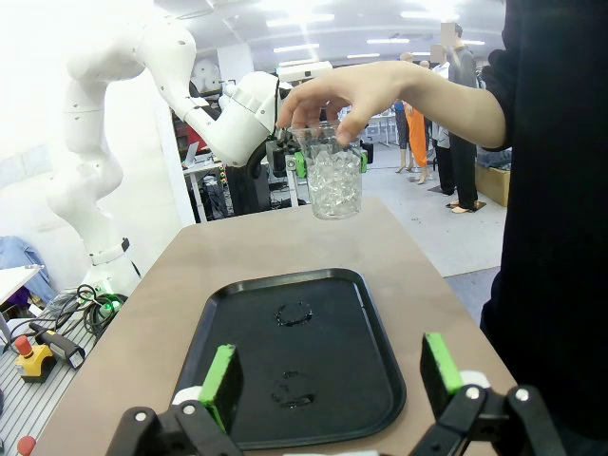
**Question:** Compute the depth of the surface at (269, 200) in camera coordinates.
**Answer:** 3.458 m

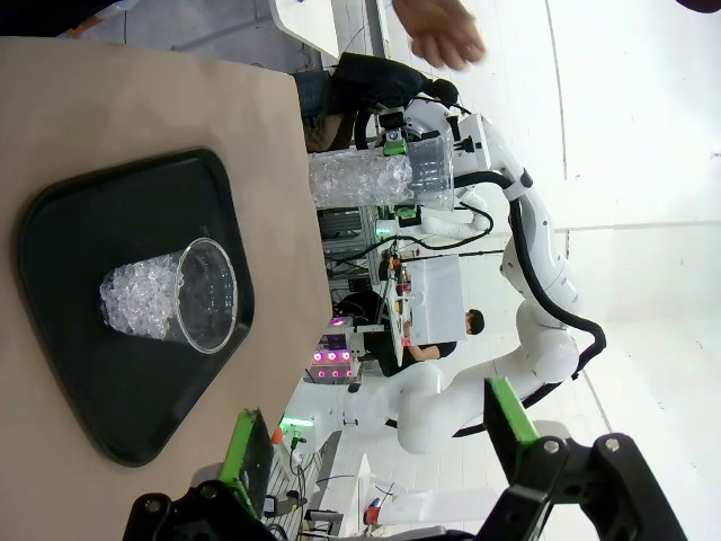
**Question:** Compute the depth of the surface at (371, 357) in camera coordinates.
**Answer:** 3.508 m

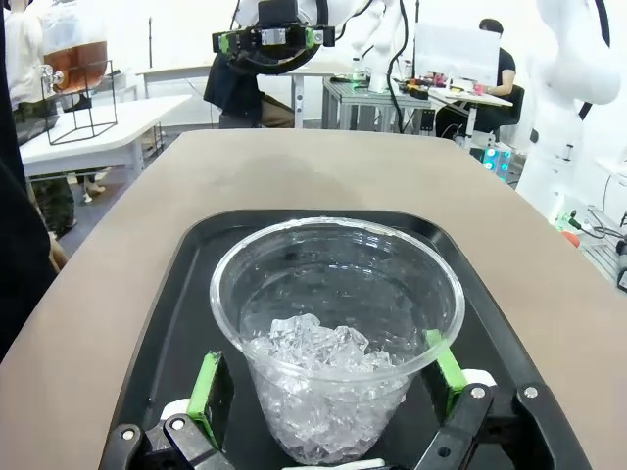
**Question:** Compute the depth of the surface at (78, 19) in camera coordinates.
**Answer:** 0.498 m

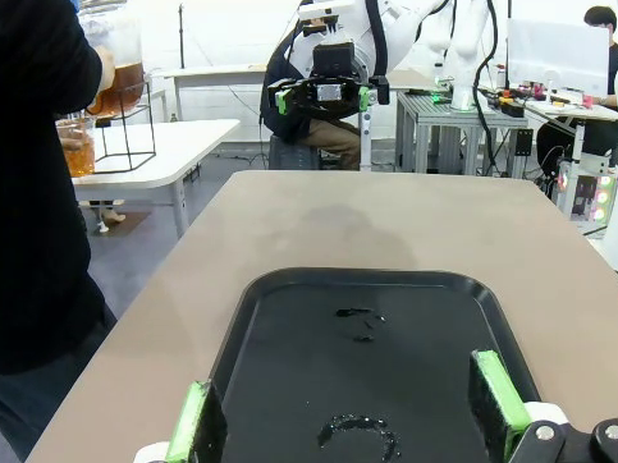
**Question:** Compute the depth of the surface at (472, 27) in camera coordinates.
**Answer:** 2.121 m

